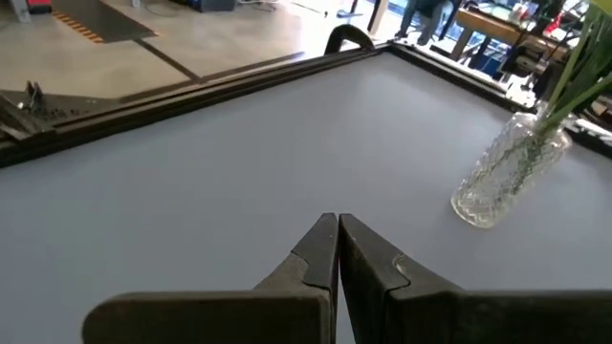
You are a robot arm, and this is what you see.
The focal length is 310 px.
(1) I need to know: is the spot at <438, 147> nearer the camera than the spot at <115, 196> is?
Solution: no
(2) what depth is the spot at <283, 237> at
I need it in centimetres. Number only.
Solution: 26
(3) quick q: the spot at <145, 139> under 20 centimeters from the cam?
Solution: no
